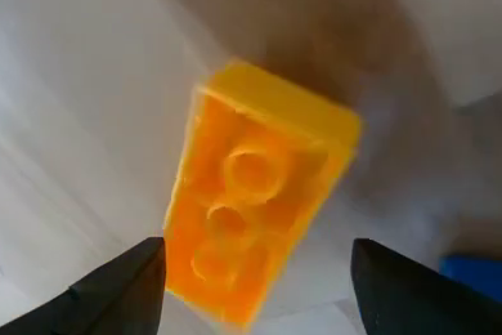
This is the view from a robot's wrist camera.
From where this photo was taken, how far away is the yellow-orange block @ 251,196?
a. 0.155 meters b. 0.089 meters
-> b. 0.089 meters
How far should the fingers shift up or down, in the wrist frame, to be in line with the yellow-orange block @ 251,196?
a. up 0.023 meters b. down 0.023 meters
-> a. up 0.023 meters
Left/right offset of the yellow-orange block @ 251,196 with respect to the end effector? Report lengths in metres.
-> Left 0.005 meters.
